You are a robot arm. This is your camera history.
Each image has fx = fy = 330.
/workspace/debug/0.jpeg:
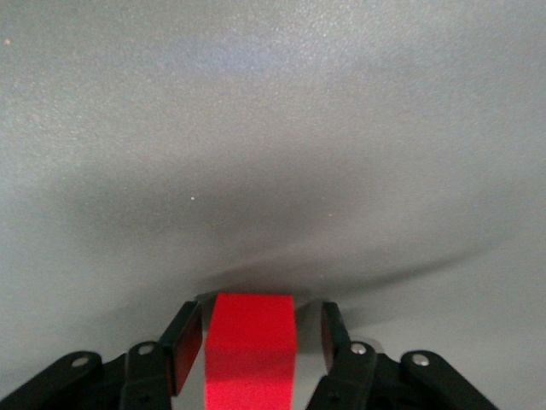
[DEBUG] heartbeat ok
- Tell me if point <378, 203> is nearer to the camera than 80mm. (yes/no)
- no
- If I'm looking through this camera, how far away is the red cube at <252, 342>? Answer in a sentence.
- The distance from the camera to the red cube at <252, 342> is 124mm.
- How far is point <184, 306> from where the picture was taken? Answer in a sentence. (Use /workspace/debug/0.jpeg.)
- Looking through the camera, point <184, 306> is about 150mm away.
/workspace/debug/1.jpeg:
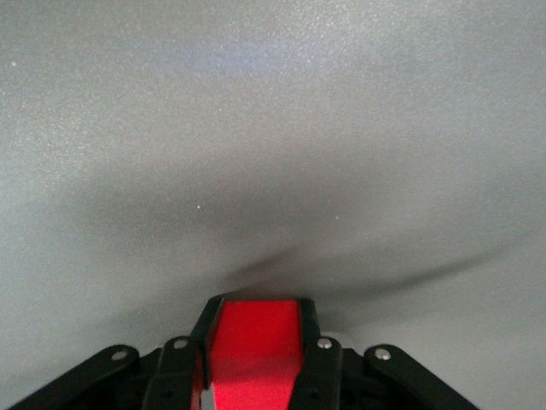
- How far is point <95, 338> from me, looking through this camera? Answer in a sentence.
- By my estimate, point <95, 338> is 159mm from the camera.
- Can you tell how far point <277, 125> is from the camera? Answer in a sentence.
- In this image, the depth of point <277, 125> is roughly 131mm.
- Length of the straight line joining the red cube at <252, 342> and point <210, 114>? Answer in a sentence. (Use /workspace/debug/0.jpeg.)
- The estimated distance from point <210, 114> to the red cube at <252, 342> is 90mm.
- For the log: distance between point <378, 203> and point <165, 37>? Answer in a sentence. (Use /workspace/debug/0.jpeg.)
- From point <378, 203> to point <165, 37> it is 107mm.
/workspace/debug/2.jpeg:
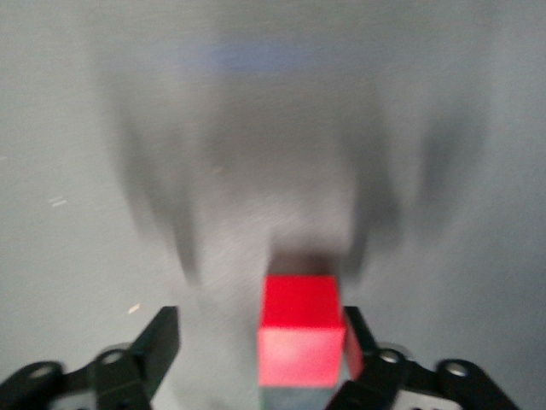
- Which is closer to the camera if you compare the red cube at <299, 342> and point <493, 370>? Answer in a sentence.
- The red cube at <299, 342> and point <493, 370> differ in depth, and the closer of them is the red cube at <299, 342>.
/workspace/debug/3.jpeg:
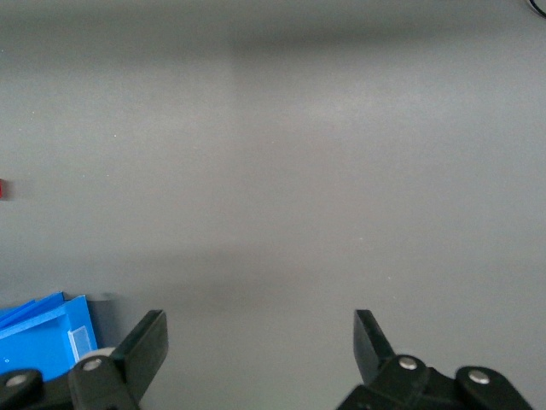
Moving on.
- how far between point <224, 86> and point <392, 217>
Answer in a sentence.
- distance from point <224, 86> to point <392, 217> is roughly 354mm
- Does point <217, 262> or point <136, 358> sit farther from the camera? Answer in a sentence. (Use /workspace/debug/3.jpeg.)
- Of point <217, 262> and point <136, 358>, the camera is farther from point <217, 262>.
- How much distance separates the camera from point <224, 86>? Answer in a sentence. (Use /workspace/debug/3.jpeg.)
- The camera sees point <224, 86> at a depth of 538mm.
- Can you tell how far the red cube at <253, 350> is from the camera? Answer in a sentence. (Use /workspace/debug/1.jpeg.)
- The red cube at <253, 350> sits 123mm from the camera.
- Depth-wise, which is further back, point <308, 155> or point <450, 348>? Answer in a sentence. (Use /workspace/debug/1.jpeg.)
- Comparing point <308, 155> with point <450, 348>, the object at greater depth is point <450, 348>.
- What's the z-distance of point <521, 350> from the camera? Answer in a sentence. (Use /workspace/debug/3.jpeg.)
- In camera coordinates, point <521, 350> has a depth of 581mm.
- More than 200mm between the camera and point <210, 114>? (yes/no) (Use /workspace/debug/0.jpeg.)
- no
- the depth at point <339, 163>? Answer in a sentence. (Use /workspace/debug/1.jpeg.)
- In camera coordinates, point <339, 163> has a depth of 135mm.
